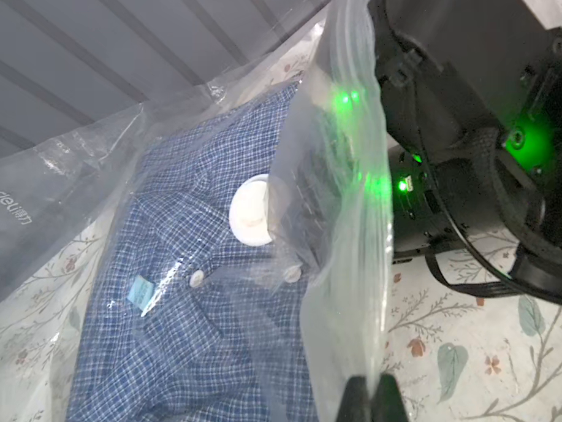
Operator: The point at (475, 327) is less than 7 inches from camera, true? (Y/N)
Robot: N.
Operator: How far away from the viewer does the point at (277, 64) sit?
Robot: 465 millimeters.
